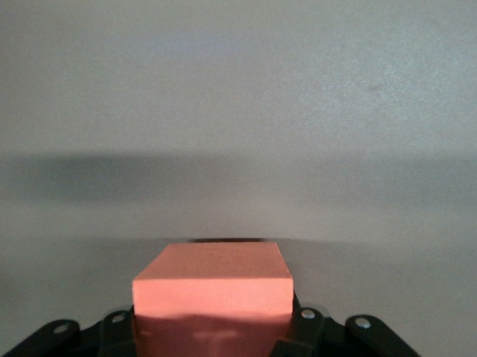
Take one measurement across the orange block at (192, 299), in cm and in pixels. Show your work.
Actual size ≈ 6.0 cm
Edges: (133, 299), (292, 299)
Apparent size = 292 - 133 = 159 px
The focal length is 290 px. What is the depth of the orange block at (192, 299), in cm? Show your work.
Depth = focal length × actual size / apparent size = 290 × 6.0 / 159 = 10.9 cm
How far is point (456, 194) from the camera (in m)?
0.168
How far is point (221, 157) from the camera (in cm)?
17.3
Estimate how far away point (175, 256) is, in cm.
14.0
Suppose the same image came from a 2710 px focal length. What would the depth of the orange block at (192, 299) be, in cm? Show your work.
Depth = focal length × actual size / apparent size = 2710 × 6.0 / 159 = 102.3 cm
